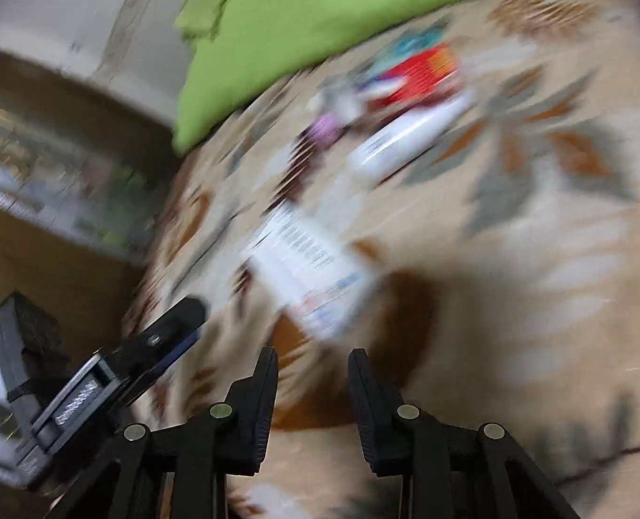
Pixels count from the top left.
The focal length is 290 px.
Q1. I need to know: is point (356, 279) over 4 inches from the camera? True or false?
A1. True

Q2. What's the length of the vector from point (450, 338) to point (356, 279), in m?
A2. 0.06

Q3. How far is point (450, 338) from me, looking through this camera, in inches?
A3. 5

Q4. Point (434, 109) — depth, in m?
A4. 0.16

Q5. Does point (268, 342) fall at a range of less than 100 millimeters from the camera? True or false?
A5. False

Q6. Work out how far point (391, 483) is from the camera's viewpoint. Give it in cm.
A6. 10

